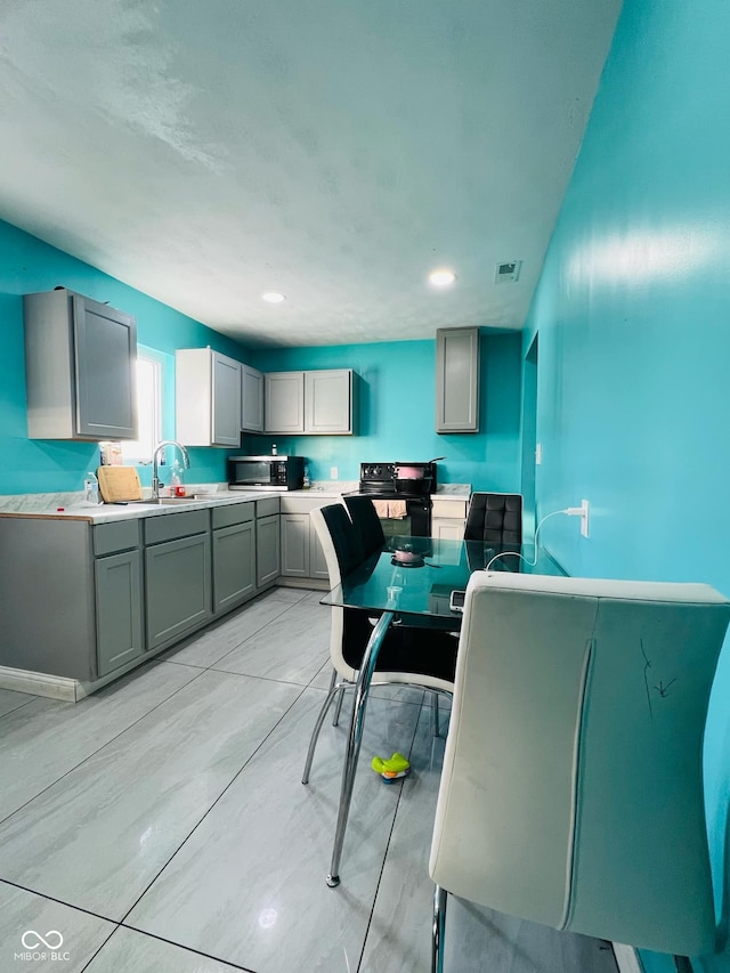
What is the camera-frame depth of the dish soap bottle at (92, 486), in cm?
265.8
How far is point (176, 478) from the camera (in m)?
3.47
